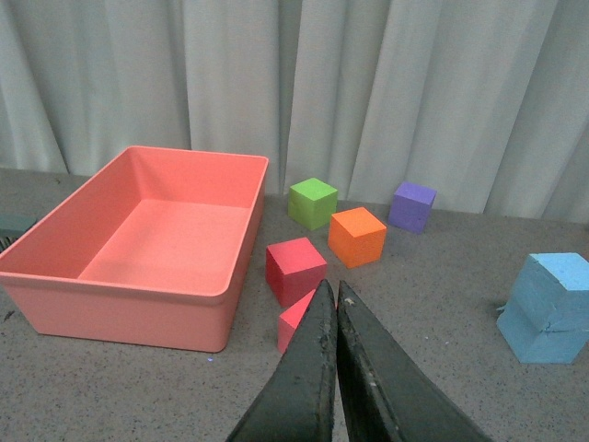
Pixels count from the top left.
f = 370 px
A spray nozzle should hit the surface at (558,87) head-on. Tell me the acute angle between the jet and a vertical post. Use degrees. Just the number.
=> 89
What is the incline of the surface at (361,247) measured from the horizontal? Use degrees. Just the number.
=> 88
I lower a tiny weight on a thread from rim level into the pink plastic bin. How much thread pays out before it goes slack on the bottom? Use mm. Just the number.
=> 101
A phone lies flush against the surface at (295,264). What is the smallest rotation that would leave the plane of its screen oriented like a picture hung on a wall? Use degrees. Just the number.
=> 88
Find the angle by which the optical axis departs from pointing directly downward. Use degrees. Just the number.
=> 57
